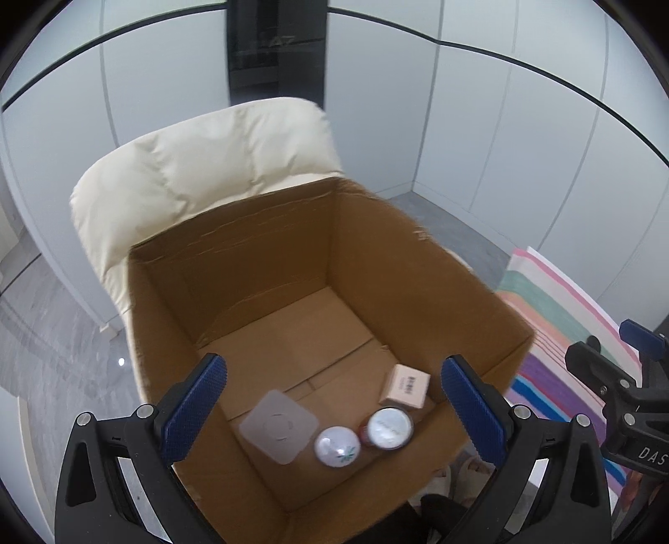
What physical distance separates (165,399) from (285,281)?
0.339 meters

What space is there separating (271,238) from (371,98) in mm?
998

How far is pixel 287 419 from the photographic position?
0.282 meters

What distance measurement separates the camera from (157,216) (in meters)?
0.331

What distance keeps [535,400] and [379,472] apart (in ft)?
0.945

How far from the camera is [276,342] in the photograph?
15.27 inches

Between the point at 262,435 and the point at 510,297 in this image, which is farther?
the point at 510,297

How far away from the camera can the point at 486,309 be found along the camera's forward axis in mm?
211

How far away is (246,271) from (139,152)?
28.0 cm

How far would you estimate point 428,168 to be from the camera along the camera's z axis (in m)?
1.410

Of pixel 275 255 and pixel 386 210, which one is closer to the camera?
pixel 386 210

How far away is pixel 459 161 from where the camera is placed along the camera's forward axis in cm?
121.3

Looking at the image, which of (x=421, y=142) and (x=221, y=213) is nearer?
(x=221, y=213)

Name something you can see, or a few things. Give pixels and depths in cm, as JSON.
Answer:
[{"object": "silver lid", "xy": [388, 426], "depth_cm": 26.0}, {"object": "cream armchair", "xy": [201, 168], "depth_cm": 36.8}, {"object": "translucent square lid", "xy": [279, 426], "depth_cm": 27.6}, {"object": "open cardboard box", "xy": [418, 268], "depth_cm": 27.2}, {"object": "white round-topped container", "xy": [338, 446], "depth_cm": 27.6}, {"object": "small pink carton", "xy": [404, 385], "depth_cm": 30.9}]

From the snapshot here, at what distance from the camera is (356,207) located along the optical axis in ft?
1.032

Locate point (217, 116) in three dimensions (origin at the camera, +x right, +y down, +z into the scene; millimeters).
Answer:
(-208, -299, 360)

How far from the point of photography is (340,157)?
1067 millimetres

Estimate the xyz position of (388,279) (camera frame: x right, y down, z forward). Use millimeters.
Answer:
(71, -4, 324)
